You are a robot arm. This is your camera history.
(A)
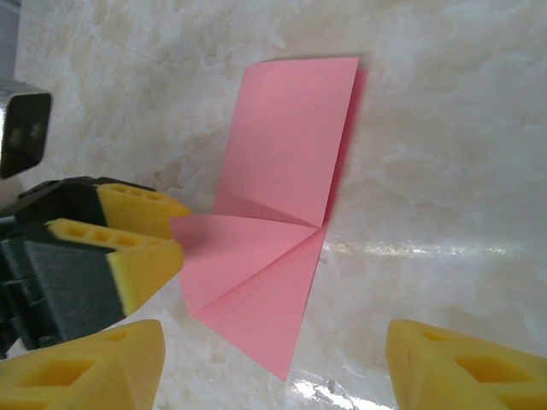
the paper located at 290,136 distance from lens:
9in
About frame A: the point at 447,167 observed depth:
6in
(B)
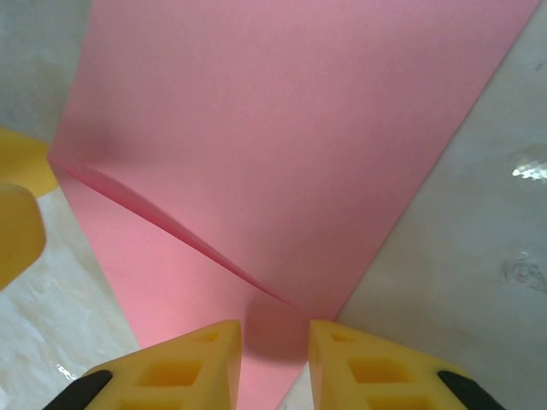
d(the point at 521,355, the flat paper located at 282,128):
3in
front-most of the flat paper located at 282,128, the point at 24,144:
the flat paper located at 282,128
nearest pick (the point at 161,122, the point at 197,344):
the point at 197,344
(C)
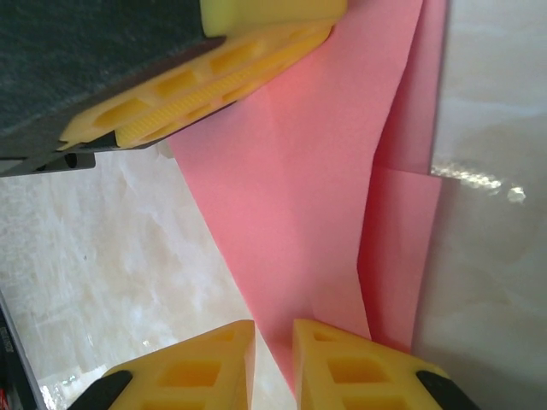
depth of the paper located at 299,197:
4in
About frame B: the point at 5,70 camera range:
5in
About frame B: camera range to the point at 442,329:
3in
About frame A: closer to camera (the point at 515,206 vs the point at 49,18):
the point at 515,206
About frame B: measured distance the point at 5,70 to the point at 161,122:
3in
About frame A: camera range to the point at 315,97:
8in
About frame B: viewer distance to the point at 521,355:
3in
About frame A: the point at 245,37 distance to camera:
10in
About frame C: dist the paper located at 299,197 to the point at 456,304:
2in
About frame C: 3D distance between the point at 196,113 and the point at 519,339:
3in
